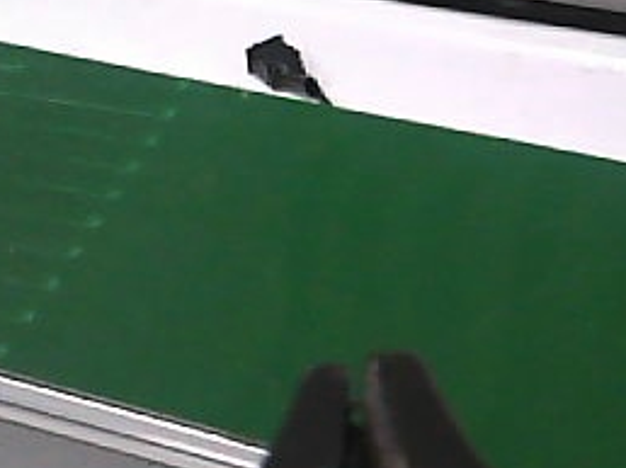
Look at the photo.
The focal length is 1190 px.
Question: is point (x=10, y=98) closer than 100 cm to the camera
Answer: Yes.

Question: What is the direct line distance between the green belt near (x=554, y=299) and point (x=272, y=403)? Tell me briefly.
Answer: The green belt near (x=554, y=299) and point (x=272, y=403) are 9.3 cm apart.

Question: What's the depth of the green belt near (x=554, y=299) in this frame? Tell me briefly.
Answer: The z-distance from the camera to the green belt near (x=554, y=299) is 37.1 cm.

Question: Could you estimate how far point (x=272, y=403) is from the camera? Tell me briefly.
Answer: Point (x=272, y=403) has a depth from the camera of 34.9 cm.

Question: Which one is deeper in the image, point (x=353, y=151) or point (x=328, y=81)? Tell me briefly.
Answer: Between point (x=328, y=81) and point (x=353, y=151), the greater distance from the camera belongs to point (x=328, y=81).

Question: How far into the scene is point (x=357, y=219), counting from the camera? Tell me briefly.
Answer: Point (x=357, y=219) is at a depth of 40.0 cm.

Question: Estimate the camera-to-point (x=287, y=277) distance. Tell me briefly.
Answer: Point (x=287, y=277) lies at roughly 38.3 cm from the camera.

